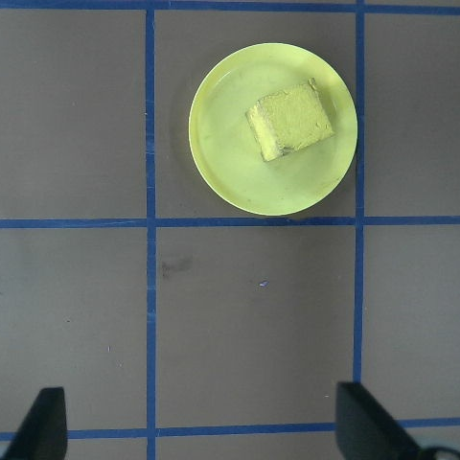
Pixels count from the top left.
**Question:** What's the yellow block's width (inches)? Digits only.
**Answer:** 2.9

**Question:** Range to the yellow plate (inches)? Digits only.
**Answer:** 19.2

